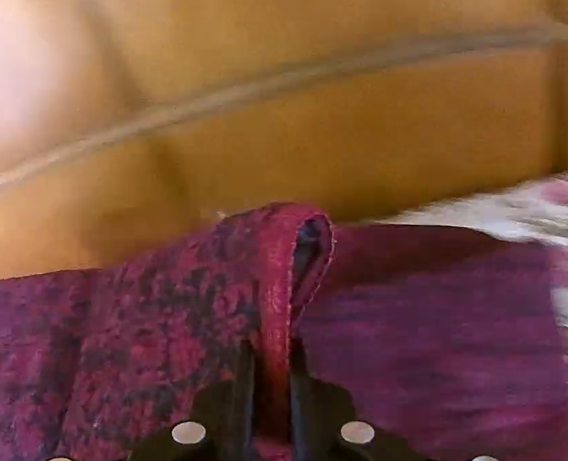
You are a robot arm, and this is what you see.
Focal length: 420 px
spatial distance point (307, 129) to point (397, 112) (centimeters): 8.3
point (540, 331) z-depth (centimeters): 18.1
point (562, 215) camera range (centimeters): 29.1
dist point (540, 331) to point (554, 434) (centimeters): 5.5
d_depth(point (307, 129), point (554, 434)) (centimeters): 22.8
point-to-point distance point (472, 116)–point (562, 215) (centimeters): 12.4
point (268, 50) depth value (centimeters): 32.8
